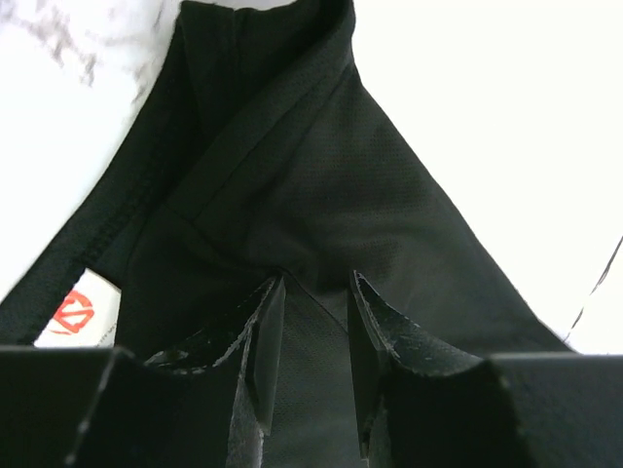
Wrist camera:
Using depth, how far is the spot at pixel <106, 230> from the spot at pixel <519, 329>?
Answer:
Estimated: 236 millimetres.
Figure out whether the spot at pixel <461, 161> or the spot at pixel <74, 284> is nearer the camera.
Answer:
It looks like the spot at pixel <74, 284> is nearer.
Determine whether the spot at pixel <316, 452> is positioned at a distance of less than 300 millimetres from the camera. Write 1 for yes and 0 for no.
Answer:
1
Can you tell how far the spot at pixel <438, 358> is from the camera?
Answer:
Approximately 71 millimetres.
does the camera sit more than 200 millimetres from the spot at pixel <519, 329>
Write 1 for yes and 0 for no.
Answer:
1
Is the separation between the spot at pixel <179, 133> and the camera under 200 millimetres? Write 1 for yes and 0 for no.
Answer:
1
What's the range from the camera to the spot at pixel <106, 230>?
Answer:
120 millimetres from the camera.
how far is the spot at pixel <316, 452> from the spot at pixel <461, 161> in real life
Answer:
Roughly 159 millimetres in a straight line.
